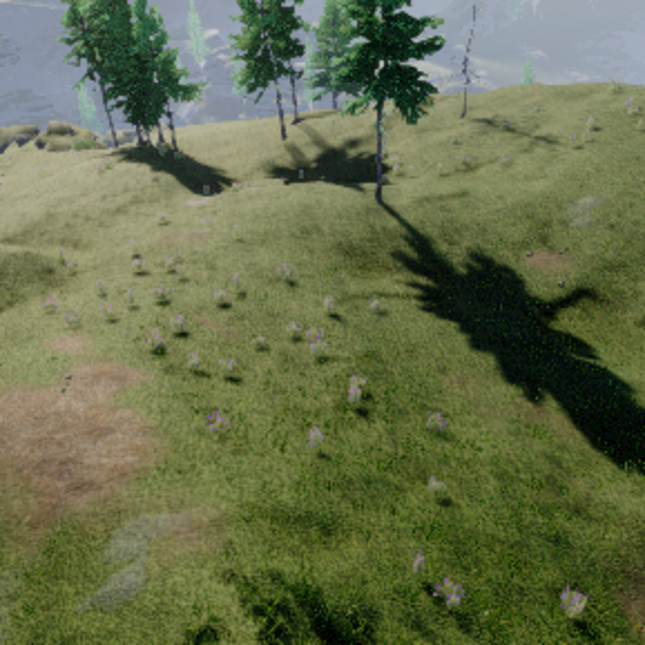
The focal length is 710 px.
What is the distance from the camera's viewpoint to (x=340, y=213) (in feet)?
122

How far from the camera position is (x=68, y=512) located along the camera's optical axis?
16.7 meters

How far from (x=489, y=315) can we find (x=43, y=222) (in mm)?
24113

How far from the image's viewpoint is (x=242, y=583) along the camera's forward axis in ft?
47.0

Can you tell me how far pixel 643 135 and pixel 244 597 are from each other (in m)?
38.4

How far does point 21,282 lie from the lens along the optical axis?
102 ft

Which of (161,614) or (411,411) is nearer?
(161,614)

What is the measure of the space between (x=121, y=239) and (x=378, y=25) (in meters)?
15.0

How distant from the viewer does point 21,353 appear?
25171 mm

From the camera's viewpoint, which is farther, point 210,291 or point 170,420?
point 210,291

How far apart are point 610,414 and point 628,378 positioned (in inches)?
99.1

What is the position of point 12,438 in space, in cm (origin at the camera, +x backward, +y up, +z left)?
(-1964, -340, 917)

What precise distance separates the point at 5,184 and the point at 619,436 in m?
46.1

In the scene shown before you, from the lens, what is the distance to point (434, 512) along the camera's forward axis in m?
19.7

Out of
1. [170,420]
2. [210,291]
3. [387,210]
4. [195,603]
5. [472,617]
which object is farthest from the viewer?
[387,210]

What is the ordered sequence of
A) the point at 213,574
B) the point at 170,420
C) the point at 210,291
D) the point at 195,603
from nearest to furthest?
the point at 195,603 < the point at 213,574 < the point at 170,420 < the point at 210,291

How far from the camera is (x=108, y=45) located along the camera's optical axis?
172ft

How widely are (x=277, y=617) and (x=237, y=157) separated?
43.1m

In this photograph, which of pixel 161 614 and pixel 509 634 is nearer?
pixel 161 614

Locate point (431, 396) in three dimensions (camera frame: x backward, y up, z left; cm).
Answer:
(-2541, -266, -356)

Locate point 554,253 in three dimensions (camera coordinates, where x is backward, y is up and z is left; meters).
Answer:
(-34.69, 2.77, -9.88)

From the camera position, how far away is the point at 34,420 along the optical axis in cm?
2032

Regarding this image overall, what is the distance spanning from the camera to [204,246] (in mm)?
34070
